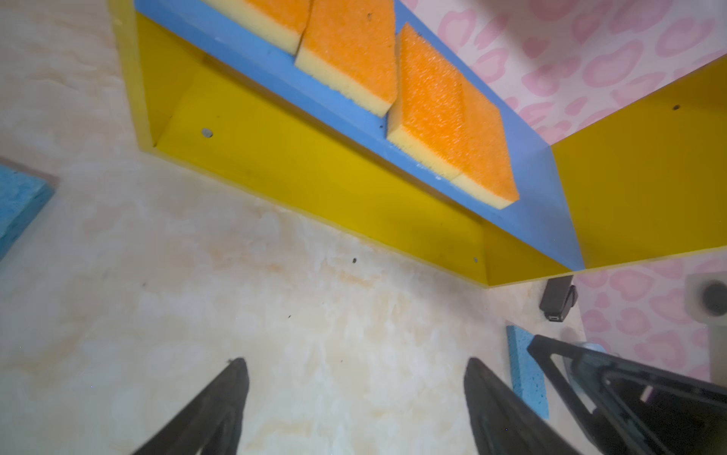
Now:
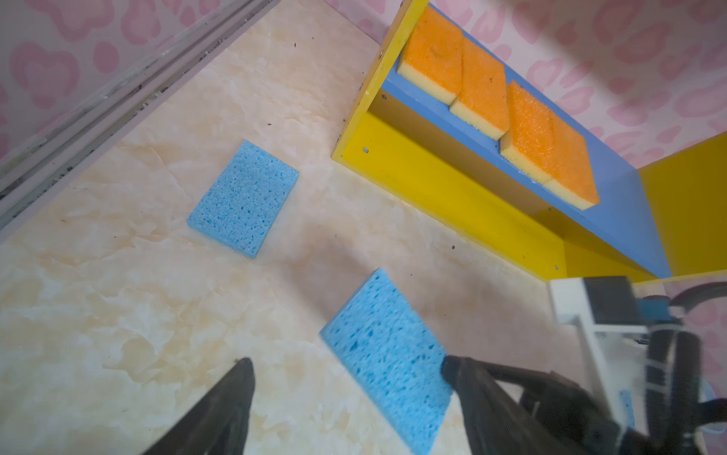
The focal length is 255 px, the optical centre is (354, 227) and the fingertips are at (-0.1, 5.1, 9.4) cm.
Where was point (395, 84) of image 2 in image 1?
[167, 6]
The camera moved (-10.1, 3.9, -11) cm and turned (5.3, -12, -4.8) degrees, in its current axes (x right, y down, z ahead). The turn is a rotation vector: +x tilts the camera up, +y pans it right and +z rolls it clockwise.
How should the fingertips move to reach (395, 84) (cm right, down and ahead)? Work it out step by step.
Match in image 1: (167, 6)
Lens distortion: small
Without the rotation = (167, 6) rotated by (-5.3, 12, 4.8) degrees = (262, 54)
Disparity in x = 262 − 395 = -133 px
Pixels from centre = 262 − 354 = -92 px
Depth = (focal length × move right − pixels from centre × move ahead) / disparity = (255 × (-10.1) − (-92) × (-11)) / (-133) = (-2575.5 − 1012) / (-133) = -3587.5 / (-133) = 27.0 cm
Right of the camera ≈ 4.4 cm
Down from the camera ≈ -14.2 cm
Offset = (right, down, depth) − fingertips = (4.4, -14.2, 27.0) − (-0.1, 5.1, 9.4) = (4.5, -19.3, 17.6) cm
Is that point where the fingertips would close? no
